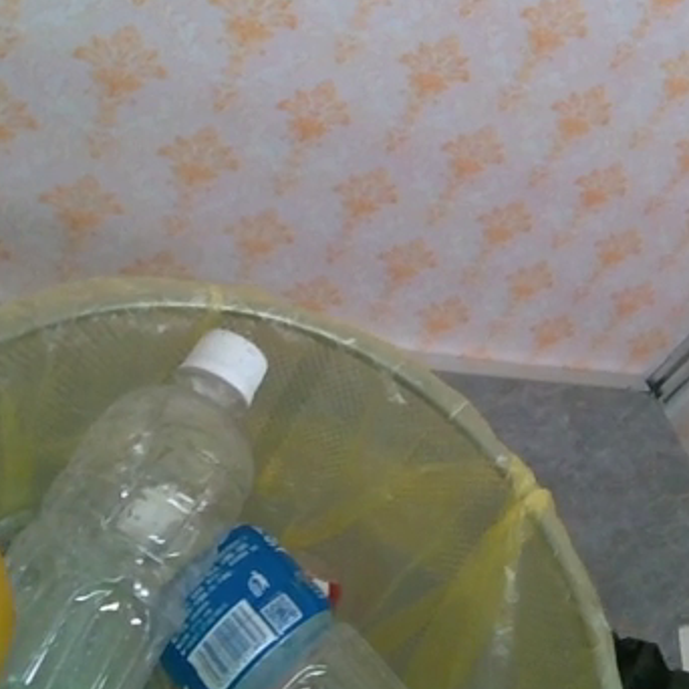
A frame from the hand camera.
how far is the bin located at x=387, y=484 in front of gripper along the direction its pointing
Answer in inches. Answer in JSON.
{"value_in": 8.5}

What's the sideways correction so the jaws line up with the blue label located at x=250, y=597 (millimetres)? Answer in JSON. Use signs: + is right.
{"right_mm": -52}

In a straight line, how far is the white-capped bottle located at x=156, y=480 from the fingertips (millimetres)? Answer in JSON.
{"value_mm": 193}

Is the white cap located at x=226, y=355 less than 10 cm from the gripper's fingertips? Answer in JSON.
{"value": false}

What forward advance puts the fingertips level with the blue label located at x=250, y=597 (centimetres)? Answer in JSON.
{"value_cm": 14.4}

